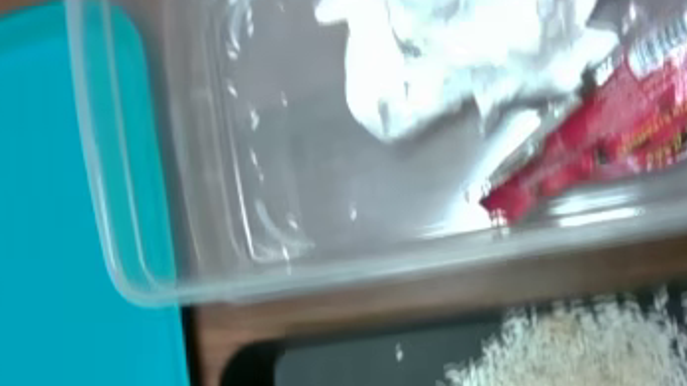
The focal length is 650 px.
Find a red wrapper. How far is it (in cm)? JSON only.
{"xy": [686, 86], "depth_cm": 27.0}
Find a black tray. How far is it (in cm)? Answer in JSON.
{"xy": [303, 373], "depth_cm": 33.3}
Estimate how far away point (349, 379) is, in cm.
32.6
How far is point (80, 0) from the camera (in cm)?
26.0
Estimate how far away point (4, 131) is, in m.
0.393
